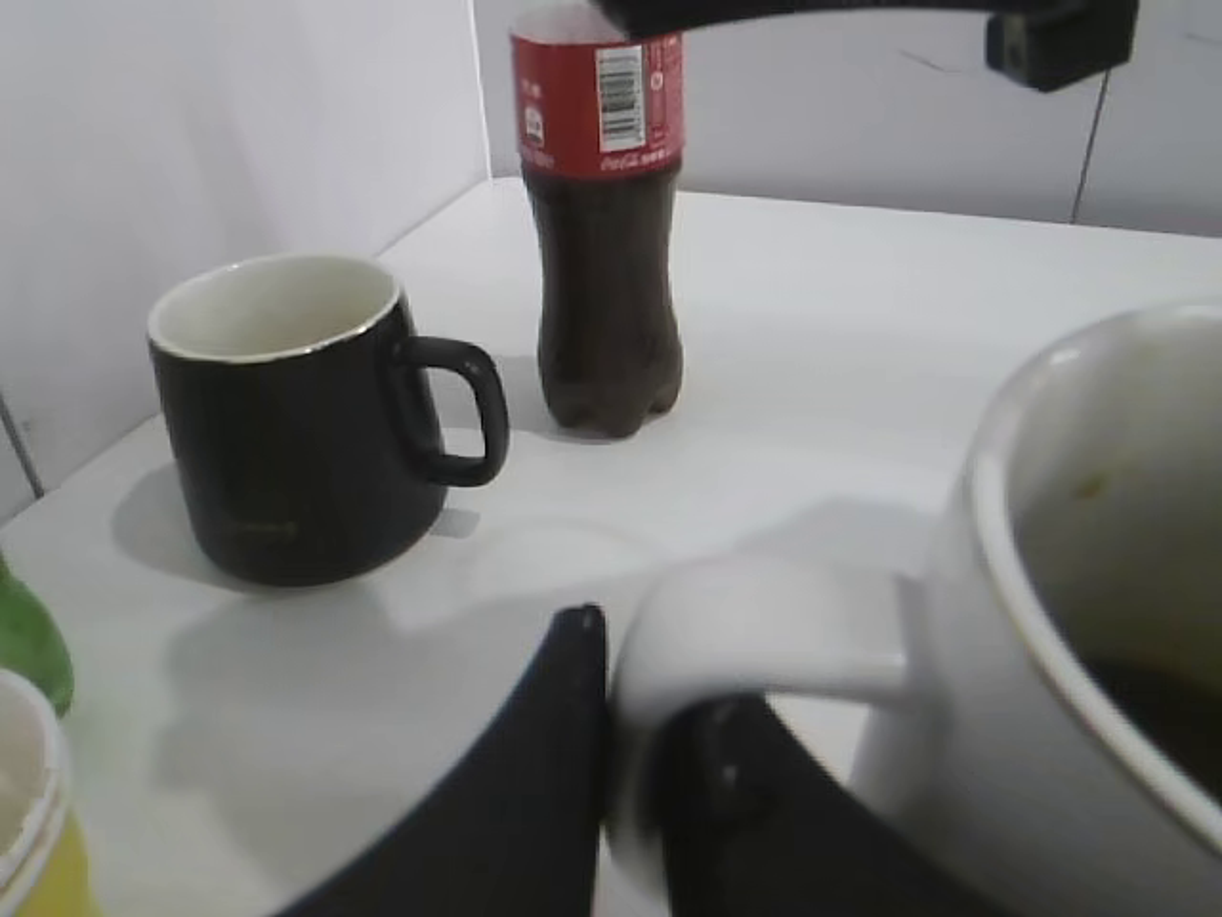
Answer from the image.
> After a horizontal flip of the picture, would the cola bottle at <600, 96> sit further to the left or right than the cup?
Left
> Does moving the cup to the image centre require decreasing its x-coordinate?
No
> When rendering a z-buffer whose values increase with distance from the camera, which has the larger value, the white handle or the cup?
The cup
